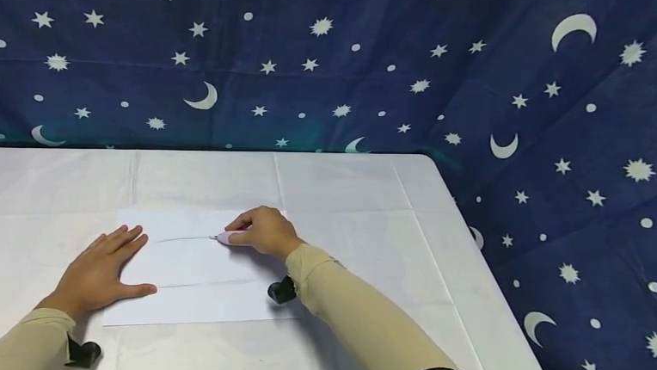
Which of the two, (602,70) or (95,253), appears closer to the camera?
(95,253)

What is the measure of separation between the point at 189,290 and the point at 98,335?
0.144m

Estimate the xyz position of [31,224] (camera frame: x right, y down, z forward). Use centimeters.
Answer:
(-48.3, 7.5, 57.8)

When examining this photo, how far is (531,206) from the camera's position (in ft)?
2.660

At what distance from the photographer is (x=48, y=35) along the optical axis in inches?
20.46

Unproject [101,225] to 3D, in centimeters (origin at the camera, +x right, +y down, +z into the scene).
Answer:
(-37.5, 7.7, 61.1)

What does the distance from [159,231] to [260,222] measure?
0.612ft

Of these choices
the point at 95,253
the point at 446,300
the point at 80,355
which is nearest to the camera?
the point at 80,355

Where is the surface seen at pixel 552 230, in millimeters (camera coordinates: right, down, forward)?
(364, 83, 769)

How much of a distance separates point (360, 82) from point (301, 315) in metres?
0.462

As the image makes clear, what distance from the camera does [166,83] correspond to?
653 mm

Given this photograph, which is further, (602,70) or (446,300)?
(446,300)

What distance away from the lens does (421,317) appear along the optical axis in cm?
70.9

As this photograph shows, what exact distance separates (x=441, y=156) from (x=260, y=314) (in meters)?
0.609

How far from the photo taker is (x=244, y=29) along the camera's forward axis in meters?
0.612

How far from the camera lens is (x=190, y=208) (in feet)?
2.252

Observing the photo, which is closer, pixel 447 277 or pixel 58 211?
pixel 58 211

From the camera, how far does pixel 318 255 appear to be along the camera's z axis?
51.7 cm

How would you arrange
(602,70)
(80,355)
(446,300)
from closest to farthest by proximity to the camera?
1. (80,355)
2. (602,70)
3. (446,300)

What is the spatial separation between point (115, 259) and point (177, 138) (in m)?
0.301

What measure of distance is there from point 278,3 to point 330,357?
592 mm

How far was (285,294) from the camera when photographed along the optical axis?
1.782 ft

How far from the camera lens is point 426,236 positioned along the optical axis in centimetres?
81.2
